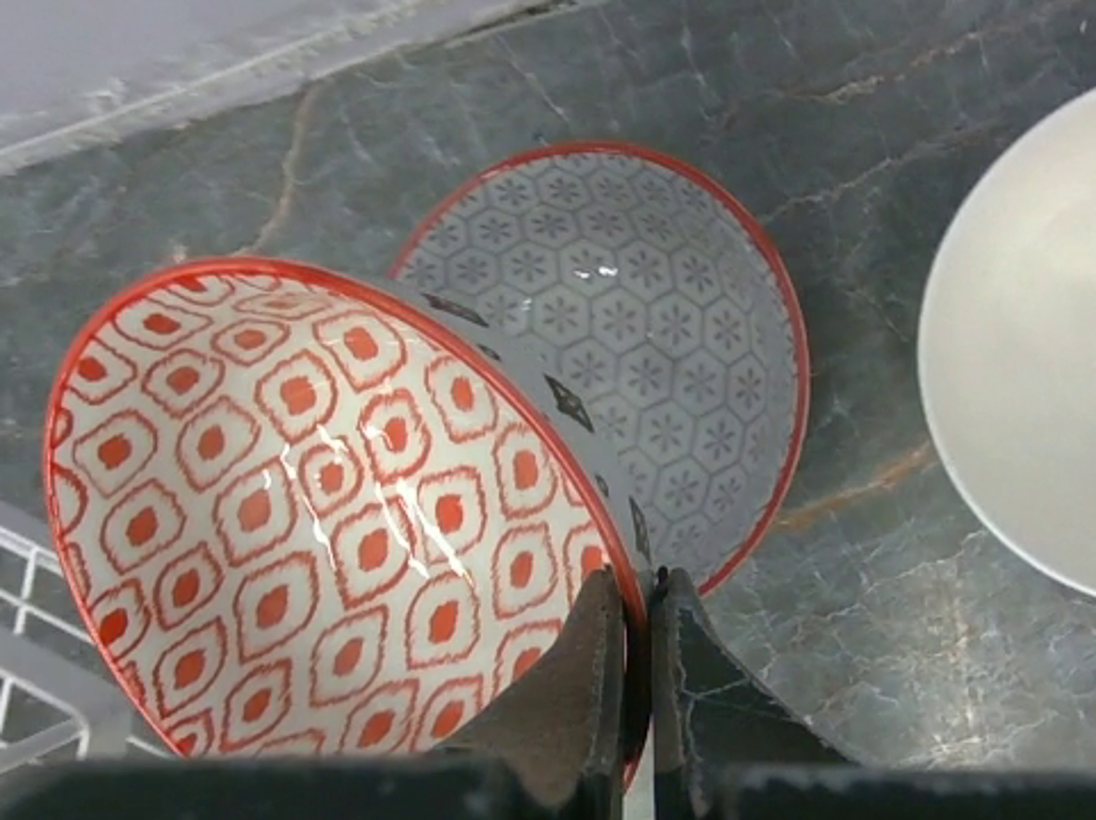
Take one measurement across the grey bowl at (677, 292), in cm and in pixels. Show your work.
Physical size ~ 10.4 cm
Edge pixels: (499, 164), (789, 483)
Apparent size = sqrt((789 - 499)**2 + (483 - 164)**2) = 431 px
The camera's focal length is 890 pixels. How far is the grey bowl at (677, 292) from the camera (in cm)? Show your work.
Distance from the camera = focal length * physical size / apparent size = 890 * 10.4 / 431 = 21.5 cm
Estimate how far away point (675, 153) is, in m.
0.269
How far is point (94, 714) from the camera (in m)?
0.212
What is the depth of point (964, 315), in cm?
20.6
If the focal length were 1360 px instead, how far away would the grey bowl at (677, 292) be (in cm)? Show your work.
Distance from the camera = focal length * physical size / apparent size = 1360 * 10.4 / 431 = 32.8 cm
